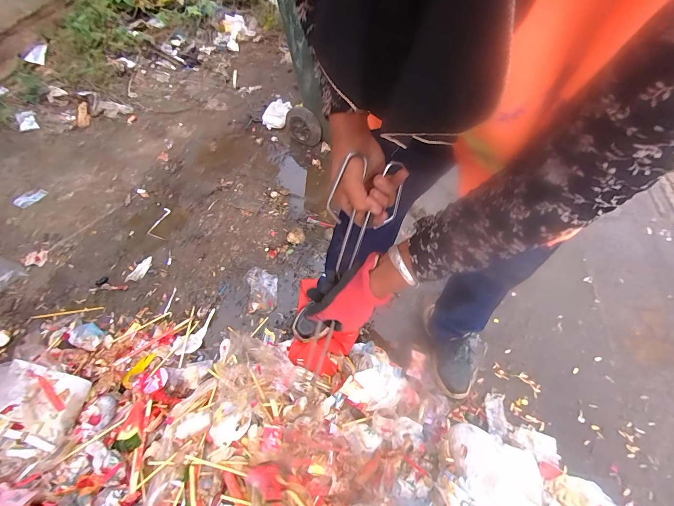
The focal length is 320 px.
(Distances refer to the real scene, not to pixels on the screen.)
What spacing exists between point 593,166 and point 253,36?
2.722 meters

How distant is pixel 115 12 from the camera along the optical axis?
205.3 cm

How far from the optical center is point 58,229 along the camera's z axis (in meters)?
1.267

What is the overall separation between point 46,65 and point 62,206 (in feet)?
3.596

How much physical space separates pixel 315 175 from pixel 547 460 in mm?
1286

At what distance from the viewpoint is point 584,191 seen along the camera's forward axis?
0.764 feet

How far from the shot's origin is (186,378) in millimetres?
894

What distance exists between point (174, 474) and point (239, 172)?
1.165m

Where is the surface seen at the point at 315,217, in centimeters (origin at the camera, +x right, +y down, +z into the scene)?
(-9.0, -14.9, 132.2)

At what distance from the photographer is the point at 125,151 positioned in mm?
1599

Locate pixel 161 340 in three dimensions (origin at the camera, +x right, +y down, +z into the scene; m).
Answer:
(-0.535, 0.266, 0.972)

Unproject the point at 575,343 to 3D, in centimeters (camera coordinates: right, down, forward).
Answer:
(76.5, 29.0, 102.0)

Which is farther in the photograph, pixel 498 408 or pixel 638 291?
pixel 638 291

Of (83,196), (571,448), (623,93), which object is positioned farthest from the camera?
(83,196)

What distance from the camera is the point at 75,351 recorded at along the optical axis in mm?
924

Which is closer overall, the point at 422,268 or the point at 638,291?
the point at 422,268

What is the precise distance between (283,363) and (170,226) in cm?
83.2

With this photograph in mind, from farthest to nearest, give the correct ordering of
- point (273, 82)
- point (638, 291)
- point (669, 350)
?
point (273, 82)
point (638, 291)
point (669, 350)

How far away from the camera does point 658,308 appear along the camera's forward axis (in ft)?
3.624

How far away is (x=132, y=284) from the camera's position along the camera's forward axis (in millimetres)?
1122

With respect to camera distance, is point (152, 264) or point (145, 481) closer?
point (145, 481)

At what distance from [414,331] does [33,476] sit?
99.8 centimetres

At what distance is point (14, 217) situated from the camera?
1296 mm
